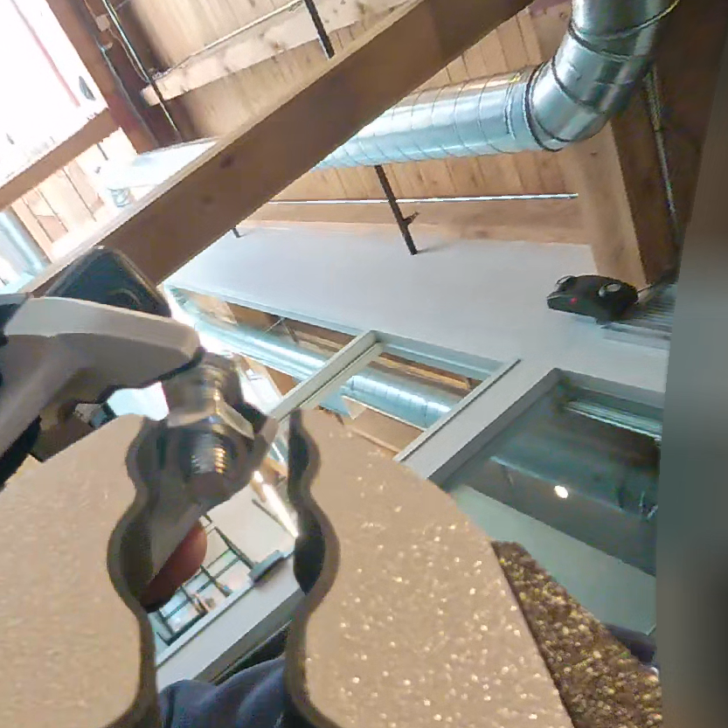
the surface at (627, 468)/the surface at (193, 197) closer to camera	the surface at (193, 197)
camera range to the surface at (32, 306)	0.16 metres
distance from the surface at (32, 306) to the surface at (558, 172)	3.84 metres
the surface at (585, 10) depth (from camera)	2.21 metres
distance between the surface at (627, 468) and the surface at (585, 10)	1.33 metres
shallower of the surface at (558, 172) and the surface at (3, 672)	the surface at (3, 672)
the surface at (499, 94) depth from viewpoint	2.65 metres
